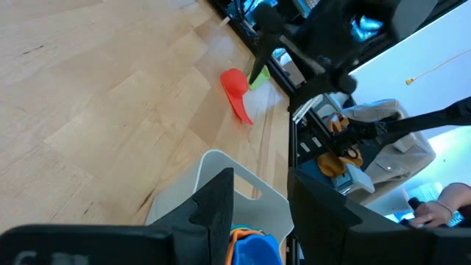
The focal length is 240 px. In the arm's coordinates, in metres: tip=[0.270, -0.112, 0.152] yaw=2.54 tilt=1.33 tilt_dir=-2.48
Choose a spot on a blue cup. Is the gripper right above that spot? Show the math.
Blue cup: pixel (254, 246)
Spot straight below the gripper: (88, 260)
Gap right in the image ≈ 0.106 m
Gap up in the image ≈ 0.023 m
Image right, in the arm's axes = (cos(yaw), sin(yaw)) = (cos(2.54), sin(2.54)) = (-0.824, 0.566)
Image up, in the arm's axes = (-sin(yaw), cos(yaw)) = (-0.566, -0.824)
Move = gap right × image right + gap up × image up = 0.106 × (-0.824, 0.566) + 0.023 × (-0.566, -0.824) = (-0.100, 0.041) m
New position = tip + move = (0.270, -0.112) + (-0.100, 0.041) = (0.170, -0.071) m
Distance to move = √((-0.100)² + 0.041²) = 0.108 m
Lined up (within 0.02 m)? 0.108 ≥ 0.02, so no
